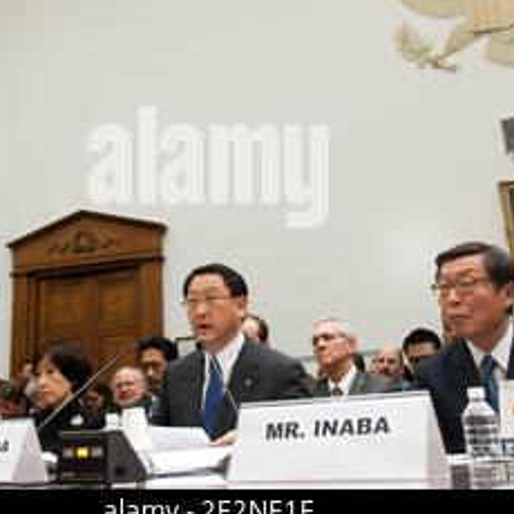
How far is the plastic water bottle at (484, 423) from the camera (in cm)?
177.2
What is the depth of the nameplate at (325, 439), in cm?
122.8
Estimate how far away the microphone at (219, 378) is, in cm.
309.7
